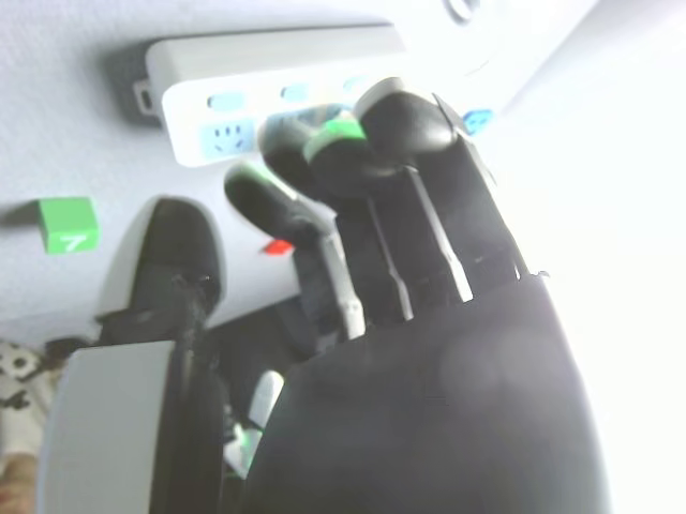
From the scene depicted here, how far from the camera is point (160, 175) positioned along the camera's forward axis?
11.26 inches

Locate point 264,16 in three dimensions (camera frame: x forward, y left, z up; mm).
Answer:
(204, 60, 150)

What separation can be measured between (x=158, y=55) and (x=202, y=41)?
0.081ft

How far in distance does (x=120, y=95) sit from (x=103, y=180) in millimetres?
83

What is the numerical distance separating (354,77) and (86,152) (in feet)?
0.60

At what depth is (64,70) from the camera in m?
0.17

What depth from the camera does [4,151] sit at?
7.78 inches

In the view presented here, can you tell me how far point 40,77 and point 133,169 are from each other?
97 mm

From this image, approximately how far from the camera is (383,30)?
24.9 cm

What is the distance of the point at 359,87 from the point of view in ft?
0.82

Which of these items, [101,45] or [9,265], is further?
[9,265]

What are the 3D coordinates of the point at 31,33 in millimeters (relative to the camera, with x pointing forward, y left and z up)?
(152, 151, 108)

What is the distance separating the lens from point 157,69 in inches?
7.13

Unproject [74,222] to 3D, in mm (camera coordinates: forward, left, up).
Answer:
(253, 212, 37)

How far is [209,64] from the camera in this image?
0.19 metres

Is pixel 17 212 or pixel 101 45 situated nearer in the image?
pixel 101 45

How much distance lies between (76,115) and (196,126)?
68 millimetres

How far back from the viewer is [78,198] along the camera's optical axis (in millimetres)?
262

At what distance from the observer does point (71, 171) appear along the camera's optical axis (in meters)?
0.24

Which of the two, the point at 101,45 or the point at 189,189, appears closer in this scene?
the point at 101,45
